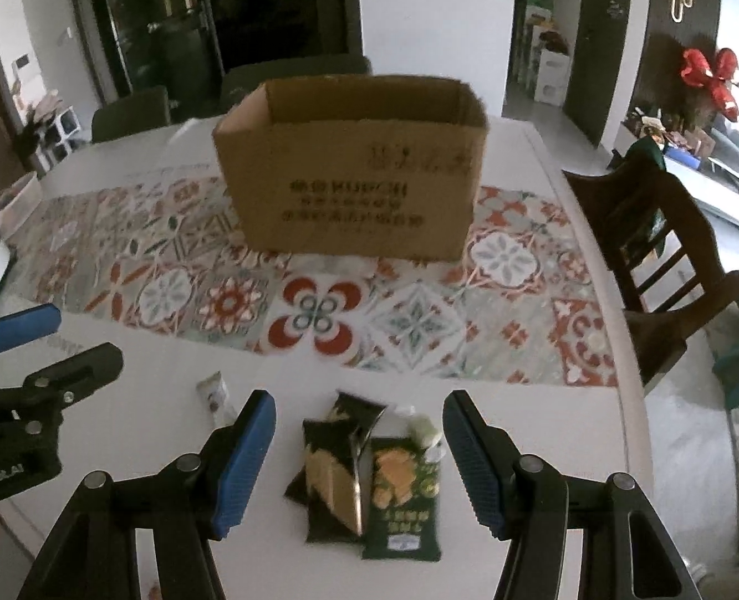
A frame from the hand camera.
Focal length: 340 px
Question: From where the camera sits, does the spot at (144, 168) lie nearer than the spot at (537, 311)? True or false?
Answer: False.

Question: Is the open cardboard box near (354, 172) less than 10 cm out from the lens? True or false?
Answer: False.

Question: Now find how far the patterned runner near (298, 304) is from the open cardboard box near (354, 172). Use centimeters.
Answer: About 13.1 cm.

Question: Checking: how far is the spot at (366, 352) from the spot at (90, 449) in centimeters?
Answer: About 28.3 cm.

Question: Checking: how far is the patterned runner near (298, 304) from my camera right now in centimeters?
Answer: About 31.5 cm.

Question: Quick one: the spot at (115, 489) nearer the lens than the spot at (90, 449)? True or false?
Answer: True.

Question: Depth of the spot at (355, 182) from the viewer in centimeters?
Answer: About 27.4 cm.

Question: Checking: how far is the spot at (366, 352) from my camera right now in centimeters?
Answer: About 28.2 cm.

